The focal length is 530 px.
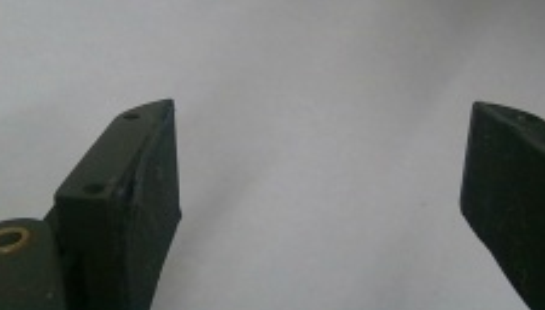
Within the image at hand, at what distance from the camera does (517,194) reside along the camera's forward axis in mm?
90

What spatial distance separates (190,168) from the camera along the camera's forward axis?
157 mm

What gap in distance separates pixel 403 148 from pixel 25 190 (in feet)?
0.408

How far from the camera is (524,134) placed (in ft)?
0.289

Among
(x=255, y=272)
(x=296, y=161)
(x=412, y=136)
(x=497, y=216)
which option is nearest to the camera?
(x=497, y=216)

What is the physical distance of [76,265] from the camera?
0.227 feet

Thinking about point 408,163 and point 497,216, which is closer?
point 497,216

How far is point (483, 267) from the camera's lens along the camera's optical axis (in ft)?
0.599

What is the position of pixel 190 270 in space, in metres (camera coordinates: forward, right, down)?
(0.145, -0.022, 0.031)

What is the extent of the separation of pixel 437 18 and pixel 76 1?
149 mm

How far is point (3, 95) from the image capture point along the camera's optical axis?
0.144m

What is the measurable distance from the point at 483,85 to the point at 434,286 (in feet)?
0.309

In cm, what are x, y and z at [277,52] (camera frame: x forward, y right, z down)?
(18.7, 0.2, -3.7)

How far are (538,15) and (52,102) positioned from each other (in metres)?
0.231

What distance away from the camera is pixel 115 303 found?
0.071m

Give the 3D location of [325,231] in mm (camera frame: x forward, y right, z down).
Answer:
(165, 17, 24)

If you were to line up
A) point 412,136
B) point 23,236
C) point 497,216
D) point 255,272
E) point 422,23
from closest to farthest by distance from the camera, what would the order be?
point 23,236
point 497,216
point 255,272
point 412,136
point 422,23

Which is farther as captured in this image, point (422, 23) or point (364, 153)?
point (422, 23)

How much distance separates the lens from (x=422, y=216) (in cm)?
18.1

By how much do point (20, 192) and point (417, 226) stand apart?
12.3 centimetres

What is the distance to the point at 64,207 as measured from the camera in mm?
68

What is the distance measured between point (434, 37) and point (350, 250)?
0.107m
